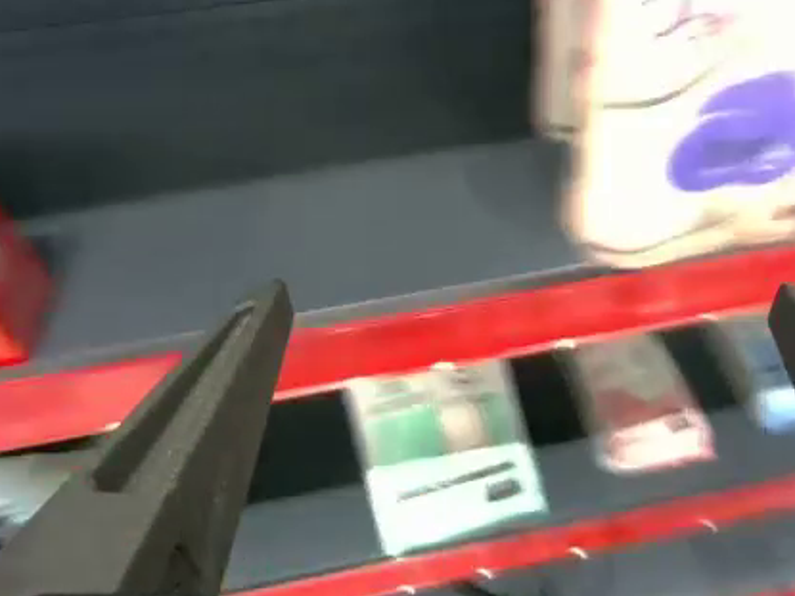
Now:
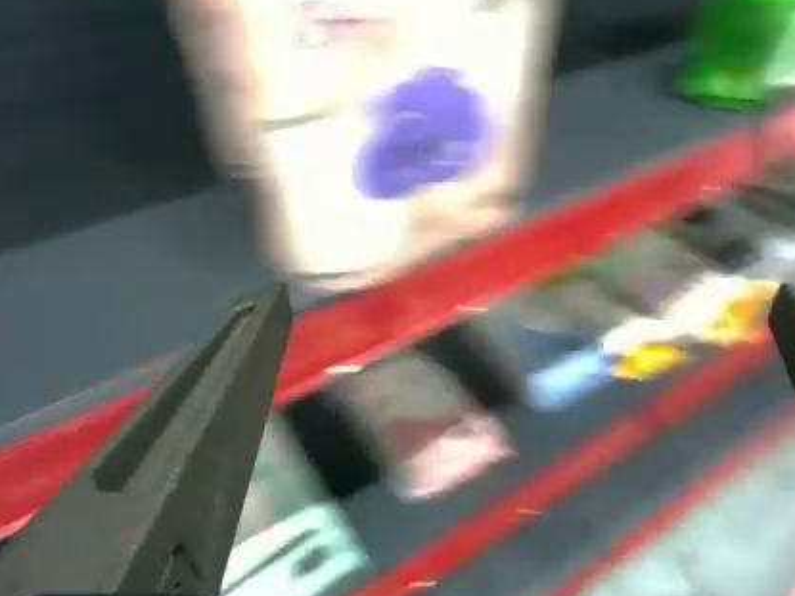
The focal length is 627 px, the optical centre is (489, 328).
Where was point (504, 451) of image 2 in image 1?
[707, 454]
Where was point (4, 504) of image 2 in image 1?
[312, 368]
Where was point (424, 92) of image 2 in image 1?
[765, 95]
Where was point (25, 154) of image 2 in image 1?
[380, 82]
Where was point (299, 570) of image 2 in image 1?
[492, 494]
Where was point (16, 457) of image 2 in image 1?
[329, 335]
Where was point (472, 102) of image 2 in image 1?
out of view
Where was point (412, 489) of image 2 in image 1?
[608, 459]
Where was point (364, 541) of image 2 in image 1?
[547, 491]
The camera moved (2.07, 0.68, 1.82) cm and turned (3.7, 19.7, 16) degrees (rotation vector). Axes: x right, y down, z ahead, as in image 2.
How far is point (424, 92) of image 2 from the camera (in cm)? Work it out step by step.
Same point in image 1: (765, 95)
Lens distortion: small
Without the rotation = (765, 95) rotated by (-3.7, -19.7, -16) degrees = (472, 121)
Shift in x = 472 − 424 = 48 px
Pixels from centre = 472 − 489 = -17 px
Depth = (focal length × move right − pixels from centre × move ahead) / shift = (627 × 2.07 − (-17) × 1.82) / 48 = (1297.89 − (-30.94)) / 48 = 1328.83 / 48 = 27.7 cm
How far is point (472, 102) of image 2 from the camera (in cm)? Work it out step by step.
Same point in image 1: out of view, so can't triangulate
Estimated depth ≈ 30.8 cm
